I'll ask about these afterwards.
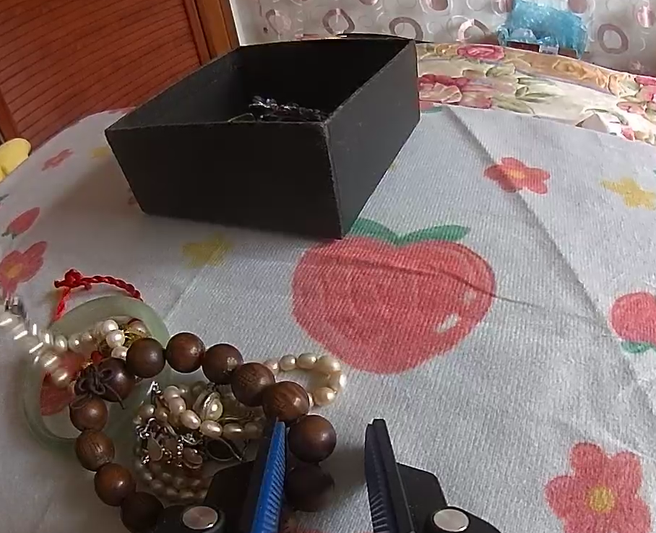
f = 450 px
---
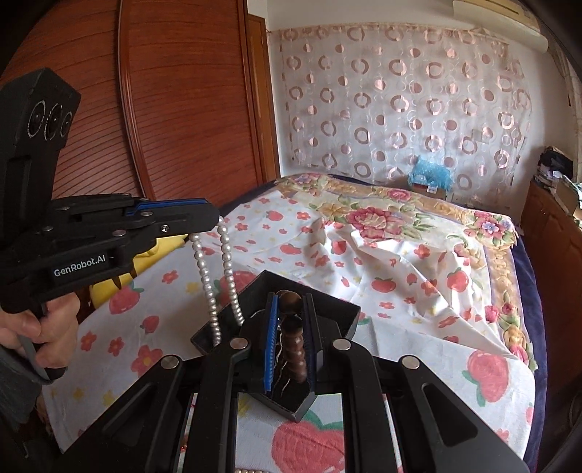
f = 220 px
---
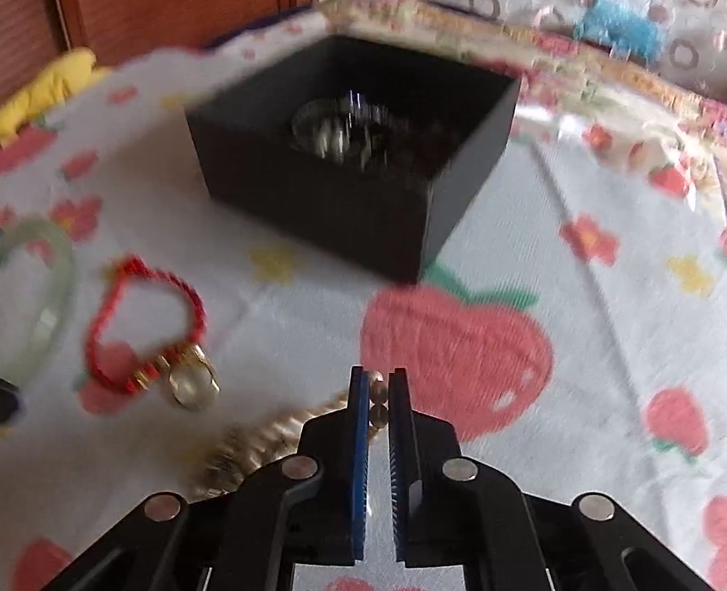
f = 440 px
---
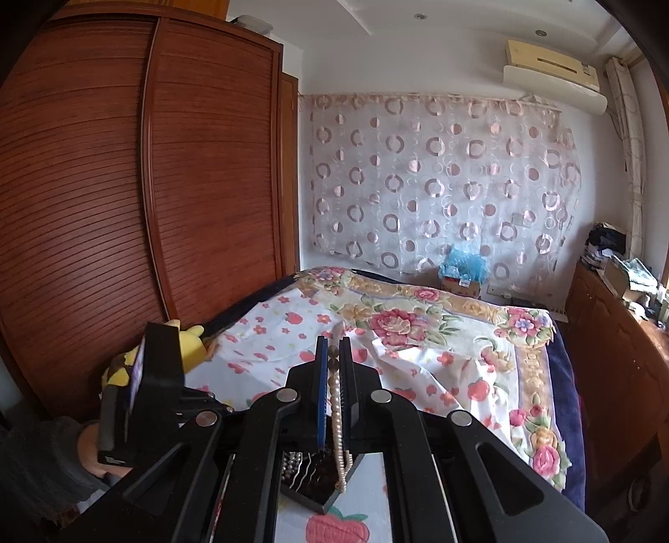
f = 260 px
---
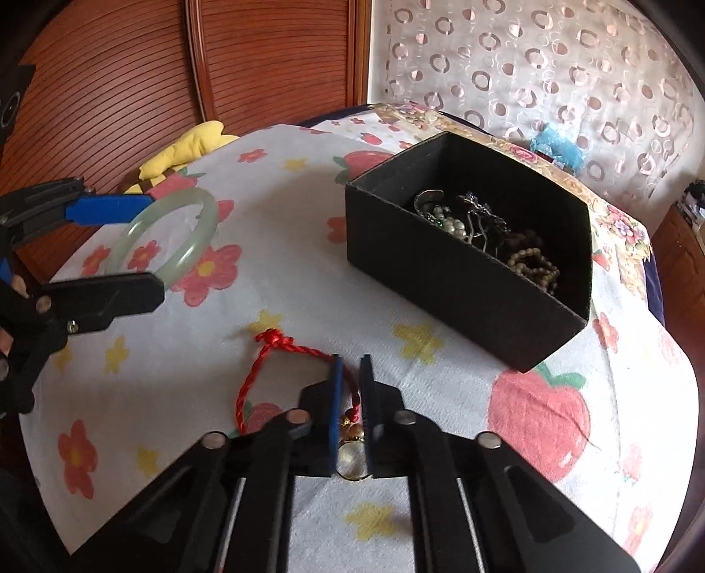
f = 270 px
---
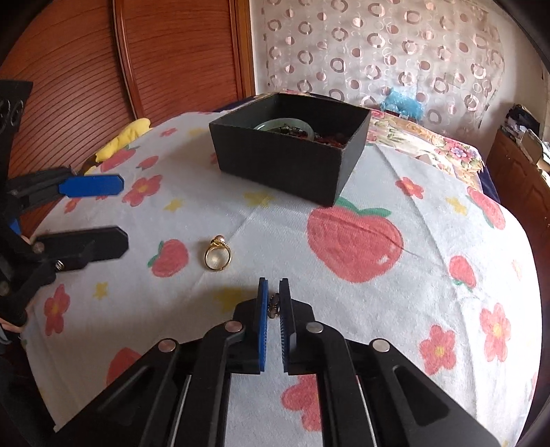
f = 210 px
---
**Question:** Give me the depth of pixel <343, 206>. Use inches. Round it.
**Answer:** 7 inches

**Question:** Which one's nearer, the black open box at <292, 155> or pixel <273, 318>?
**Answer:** pixel <273, 318>

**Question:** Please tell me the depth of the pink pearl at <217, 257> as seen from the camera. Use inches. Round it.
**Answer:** 6 inches

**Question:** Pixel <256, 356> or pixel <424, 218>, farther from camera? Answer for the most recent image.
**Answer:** pixel <424, 218>

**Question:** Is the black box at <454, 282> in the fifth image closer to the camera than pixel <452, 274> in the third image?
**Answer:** yes

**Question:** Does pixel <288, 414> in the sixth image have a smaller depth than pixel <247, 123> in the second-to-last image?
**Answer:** yes

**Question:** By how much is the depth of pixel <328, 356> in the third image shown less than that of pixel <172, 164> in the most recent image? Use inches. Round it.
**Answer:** 3 inches

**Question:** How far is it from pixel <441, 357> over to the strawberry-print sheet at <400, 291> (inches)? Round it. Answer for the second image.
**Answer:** 17 inches

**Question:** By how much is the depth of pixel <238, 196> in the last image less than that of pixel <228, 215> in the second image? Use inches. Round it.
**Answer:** 29 inches

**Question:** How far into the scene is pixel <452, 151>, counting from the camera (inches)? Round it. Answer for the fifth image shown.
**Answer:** 7 inches

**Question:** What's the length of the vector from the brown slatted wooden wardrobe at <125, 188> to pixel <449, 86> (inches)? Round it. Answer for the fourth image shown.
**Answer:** 81 inches

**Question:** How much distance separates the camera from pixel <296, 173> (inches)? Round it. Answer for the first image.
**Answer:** 7 inches

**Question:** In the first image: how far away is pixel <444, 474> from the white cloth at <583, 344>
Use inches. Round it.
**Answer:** 3 inches

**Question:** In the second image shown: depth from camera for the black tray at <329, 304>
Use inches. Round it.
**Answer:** 9 inches

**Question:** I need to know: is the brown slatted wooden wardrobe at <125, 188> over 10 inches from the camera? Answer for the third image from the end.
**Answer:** yes

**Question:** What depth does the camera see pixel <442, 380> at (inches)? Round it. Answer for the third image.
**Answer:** 6 inches

